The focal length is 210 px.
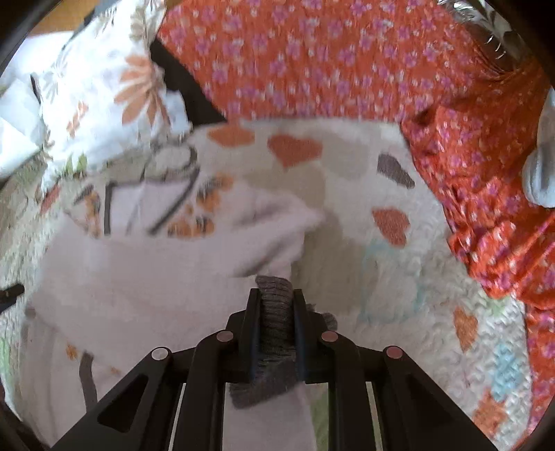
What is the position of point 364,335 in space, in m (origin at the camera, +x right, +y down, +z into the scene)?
(0.085, 0.092, 0.175)

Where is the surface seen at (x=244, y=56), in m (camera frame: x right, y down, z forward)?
(-0.055, -0.336, 0.283)

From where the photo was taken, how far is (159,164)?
29.7 centimetres

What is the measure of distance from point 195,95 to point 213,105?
4.5 cm

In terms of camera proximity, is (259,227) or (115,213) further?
(115,213)

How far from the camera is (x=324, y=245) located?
227mm

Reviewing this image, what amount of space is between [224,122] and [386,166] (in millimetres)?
332

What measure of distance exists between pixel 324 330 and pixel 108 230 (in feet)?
0.961

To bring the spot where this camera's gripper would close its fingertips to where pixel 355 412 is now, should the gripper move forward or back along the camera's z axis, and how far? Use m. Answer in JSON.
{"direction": "back", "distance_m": 0.088}

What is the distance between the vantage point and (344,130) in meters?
0.351

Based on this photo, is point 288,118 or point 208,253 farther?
point 288,118

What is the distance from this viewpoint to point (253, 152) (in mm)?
302

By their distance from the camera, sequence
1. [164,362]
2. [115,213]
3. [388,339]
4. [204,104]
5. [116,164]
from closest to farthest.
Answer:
[164,362] → [388,339] → [115,213] → [116,164] → [204,104]

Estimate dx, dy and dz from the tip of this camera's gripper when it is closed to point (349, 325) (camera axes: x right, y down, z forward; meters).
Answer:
(0.070, 0.046, 0.052)

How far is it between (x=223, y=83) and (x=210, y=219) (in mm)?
302

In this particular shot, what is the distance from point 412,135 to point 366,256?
31.7cm

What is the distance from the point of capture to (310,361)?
0.069 meters

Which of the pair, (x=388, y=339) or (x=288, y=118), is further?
(x=288, y=118)

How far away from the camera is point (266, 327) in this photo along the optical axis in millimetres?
105

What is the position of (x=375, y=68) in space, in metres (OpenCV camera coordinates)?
(0.199, -0.334, 0.284)

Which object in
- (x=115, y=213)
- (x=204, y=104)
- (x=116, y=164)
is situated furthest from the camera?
(x=204, y=104)

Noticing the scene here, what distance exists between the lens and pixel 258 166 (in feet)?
0.933

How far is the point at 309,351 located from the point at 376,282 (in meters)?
0.162

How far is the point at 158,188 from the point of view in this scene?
26.1 cm

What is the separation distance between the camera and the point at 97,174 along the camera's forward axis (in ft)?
0.975

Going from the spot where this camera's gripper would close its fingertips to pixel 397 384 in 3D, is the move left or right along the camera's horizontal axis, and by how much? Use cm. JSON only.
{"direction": "right", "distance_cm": 3.9}

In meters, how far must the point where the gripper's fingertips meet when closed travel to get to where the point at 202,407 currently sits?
0.089
